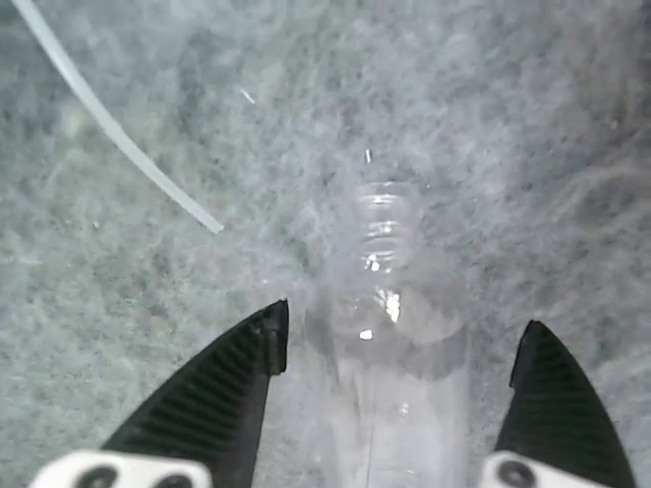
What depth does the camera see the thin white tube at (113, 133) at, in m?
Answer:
0.119 m
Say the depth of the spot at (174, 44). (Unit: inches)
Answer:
4.3 in
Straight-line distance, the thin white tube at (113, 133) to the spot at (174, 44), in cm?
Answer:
2.8 cm
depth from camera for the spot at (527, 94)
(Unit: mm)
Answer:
116 mm
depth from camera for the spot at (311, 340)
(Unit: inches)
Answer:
5.8 in
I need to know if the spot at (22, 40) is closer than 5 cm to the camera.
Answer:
no
